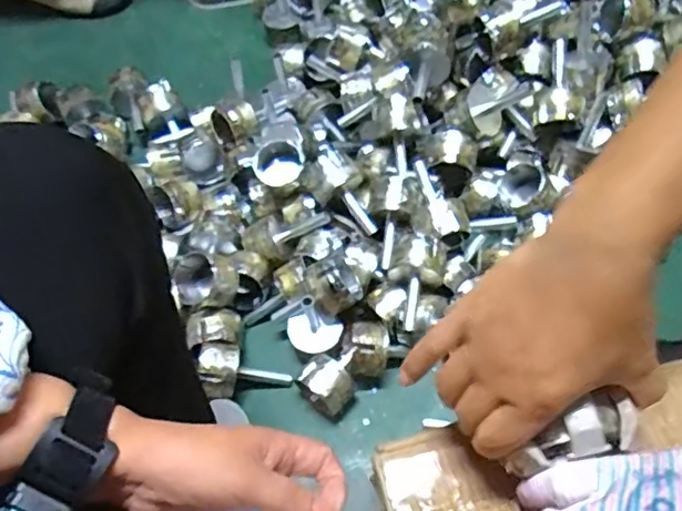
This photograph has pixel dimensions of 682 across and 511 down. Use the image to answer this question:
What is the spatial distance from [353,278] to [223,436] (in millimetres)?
384

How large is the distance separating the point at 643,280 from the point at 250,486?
22.0 cm

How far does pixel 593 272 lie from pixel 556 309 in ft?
0.08

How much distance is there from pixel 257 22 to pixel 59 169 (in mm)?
744

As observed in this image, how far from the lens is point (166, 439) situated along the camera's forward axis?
32.9 centimetres

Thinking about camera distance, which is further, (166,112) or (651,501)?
(166,112)

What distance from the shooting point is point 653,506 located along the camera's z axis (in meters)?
0.28

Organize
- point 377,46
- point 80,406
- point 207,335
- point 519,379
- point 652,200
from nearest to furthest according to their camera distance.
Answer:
point 652,200
point 519,379
point 80,406
point 207,335
point 377,46

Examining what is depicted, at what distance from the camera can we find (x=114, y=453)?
30.9 cm

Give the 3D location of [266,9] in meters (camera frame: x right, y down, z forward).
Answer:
(-0.116, -0.386, 1.014)

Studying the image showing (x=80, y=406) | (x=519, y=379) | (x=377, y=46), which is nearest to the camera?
(x=519, y=379)

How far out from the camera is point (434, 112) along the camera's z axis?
2.785 feet

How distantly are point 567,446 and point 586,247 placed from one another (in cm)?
10.2

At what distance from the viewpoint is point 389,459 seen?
1.179 ft

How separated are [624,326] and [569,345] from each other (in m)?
0.03

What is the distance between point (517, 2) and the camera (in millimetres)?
786

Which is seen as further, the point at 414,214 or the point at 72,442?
the point at 414,214

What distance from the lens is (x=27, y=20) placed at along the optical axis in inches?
44.13

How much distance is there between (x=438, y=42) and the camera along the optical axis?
74.8 cm

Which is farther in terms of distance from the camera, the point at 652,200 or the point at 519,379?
the point at 519,379

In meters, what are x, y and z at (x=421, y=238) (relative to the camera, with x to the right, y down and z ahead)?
(0.089, -0.017, 0.675)

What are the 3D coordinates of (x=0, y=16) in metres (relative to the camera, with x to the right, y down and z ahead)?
(-0.594, -0.415, 1.135)

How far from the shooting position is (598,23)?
0.81 m
